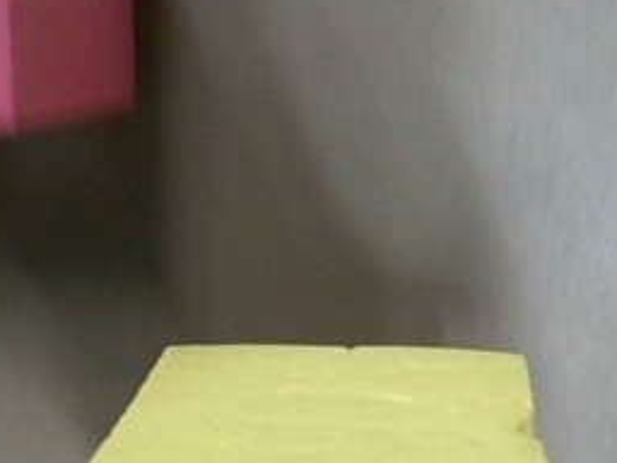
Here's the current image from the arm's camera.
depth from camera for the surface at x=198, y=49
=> About 19.0 centimeters.
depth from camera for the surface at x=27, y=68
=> About 14.2 centimeters.
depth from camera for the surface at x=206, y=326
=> About 20.2 centimeters.
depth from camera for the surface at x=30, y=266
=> About 20.3 centimeters.
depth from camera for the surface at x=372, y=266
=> About 19.5 centimeters.
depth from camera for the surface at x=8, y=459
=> About 21.3 centimeters.
